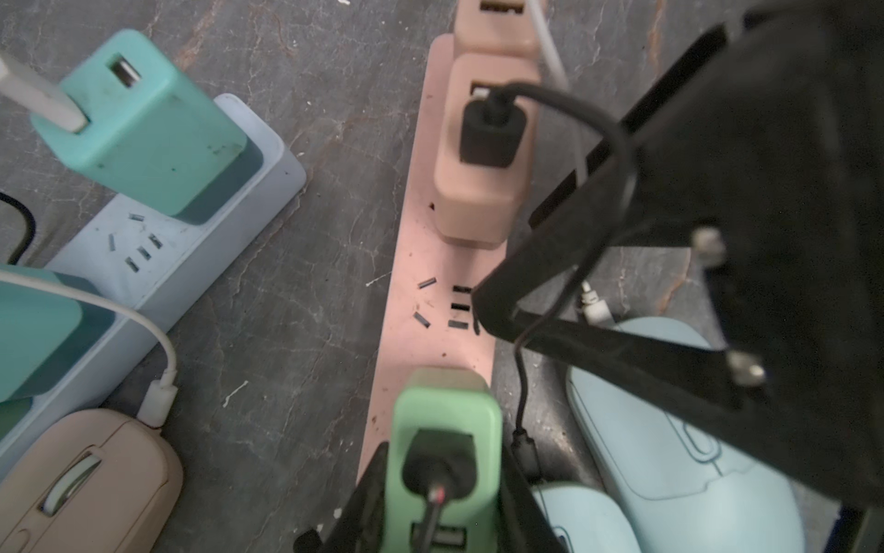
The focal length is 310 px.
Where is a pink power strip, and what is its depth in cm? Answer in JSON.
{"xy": [428, 338], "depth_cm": 11.6}
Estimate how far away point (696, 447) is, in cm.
10.7
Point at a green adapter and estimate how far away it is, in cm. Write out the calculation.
Position in the image: (161, 146)
Endpoints: (102, 184), (197, 87)
Size in the image = √((197 − 102)² + (184 − 87)²) = 136 px
Real size ≈ 3.9 cm
Depth = focal length × real size / size in the image = 310 × 3.9 / 136 = 8.9 cm
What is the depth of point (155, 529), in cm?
13.1
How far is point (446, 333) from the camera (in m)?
0.12
